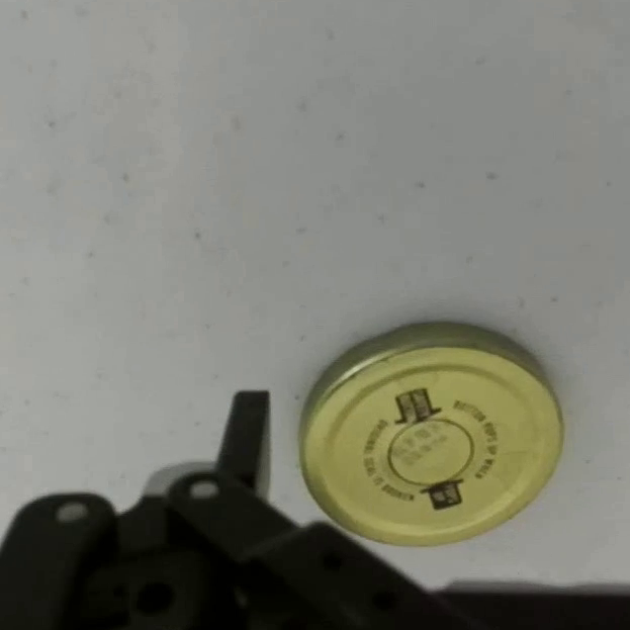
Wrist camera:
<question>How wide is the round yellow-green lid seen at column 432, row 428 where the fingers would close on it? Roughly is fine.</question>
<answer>About 6 cm.</answer>
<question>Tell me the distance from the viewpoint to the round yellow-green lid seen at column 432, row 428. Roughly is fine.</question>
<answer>The round yellow-green lid seen at column 432, row 428 sits about 18 cm away.</answer>
